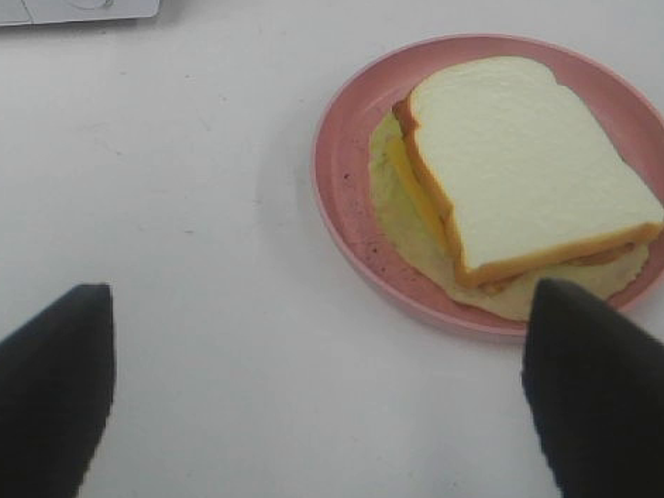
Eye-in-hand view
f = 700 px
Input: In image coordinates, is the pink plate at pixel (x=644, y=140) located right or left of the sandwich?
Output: Right.
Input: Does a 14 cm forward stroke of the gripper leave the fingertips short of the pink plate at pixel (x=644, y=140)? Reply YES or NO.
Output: YES.
